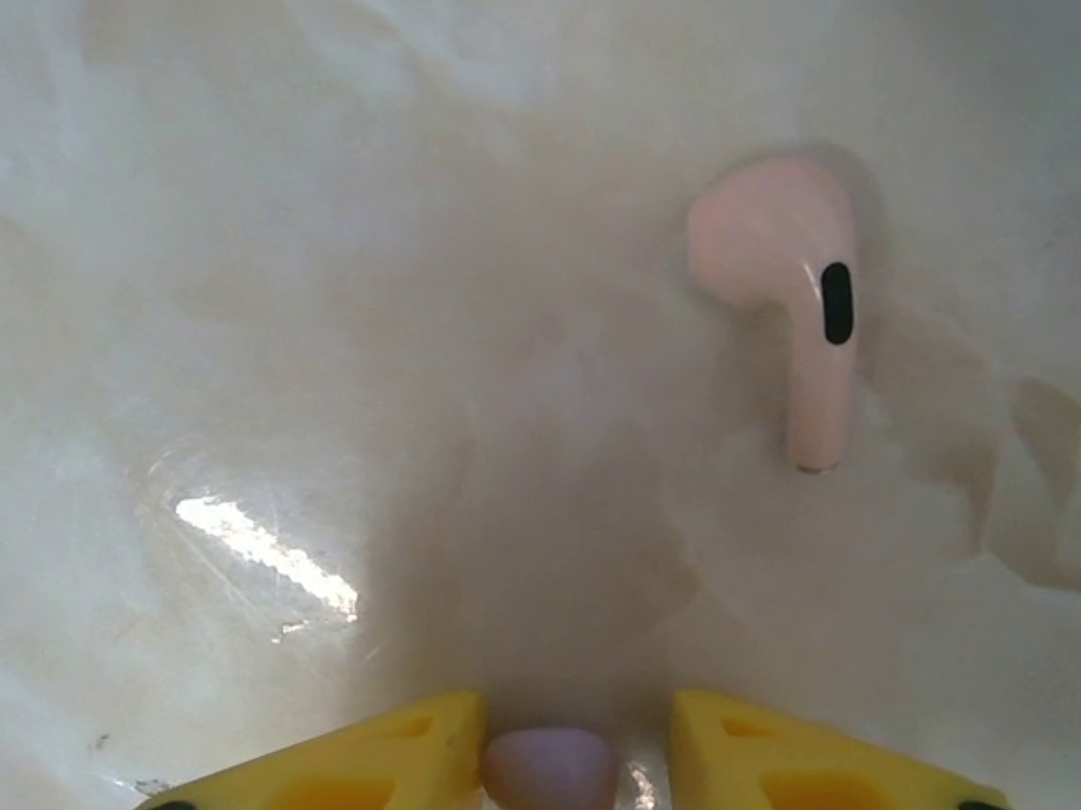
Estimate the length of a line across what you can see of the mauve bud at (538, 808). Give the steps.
True size ~ 1.4 cm
Endpoints: (498, 808), (614, 808)
Size in the image = 614 - 498 = 116 px
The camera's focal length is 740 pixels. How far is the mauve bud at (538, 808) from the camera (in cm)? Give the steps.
Distance = focal length * true size / size in the image = 740 * 1.4 / 116 = 8.9 cm
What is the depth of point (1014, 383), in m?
0.083
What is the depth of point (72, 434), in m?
0.087
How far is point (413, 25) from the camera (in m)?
0.077
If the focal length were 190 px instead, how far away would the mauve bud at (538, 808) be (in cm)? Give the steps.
Distance = focal length * true size / size in the image = 190 * 1.4 / 116 = 2.3 cm
